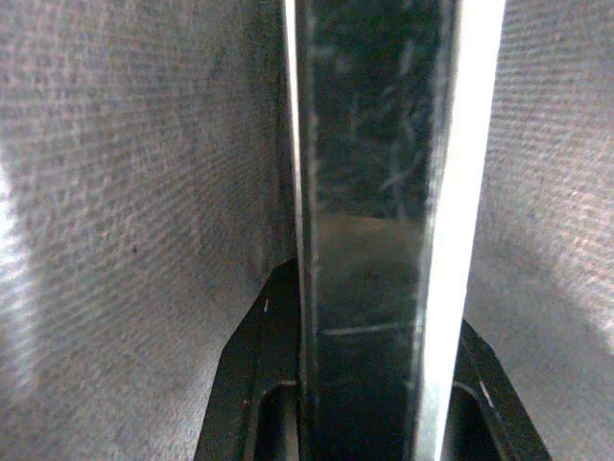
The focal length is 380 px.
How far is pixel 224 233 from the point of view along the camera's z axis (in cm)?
9.0

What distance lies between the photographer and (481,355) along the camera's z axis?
0.07 metres

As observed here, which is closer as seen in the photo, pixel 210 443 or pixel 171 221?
pixel 210 443

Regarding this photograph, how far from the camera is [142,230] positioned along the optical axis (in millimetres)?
70

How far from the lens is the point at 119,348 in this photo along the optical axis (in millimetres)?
72

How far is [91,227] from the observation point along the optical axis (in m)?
0.06

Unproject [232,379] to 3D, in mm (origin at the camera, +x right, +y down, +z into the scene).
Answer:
(-12, 24, 60)

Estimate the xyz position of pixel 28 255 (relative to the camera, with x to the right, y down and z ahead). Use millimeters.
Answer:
(-43, 4, 57)

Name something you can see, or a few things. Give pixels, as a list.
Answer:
- laptop (373, 240)

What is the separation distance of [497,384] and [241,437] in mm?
42

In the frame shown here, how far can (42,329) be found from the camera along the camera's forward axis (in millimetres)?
61

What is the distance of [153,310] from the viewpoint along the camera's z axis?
0.08m

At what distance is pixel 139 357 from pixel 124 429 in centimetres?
1.4

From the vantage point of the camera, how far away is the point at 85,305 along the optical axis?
0.07 m

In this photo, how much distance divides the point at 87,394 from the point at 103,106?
2.01 inches

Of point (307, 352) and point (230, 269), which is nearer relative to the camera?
point (307, 352)
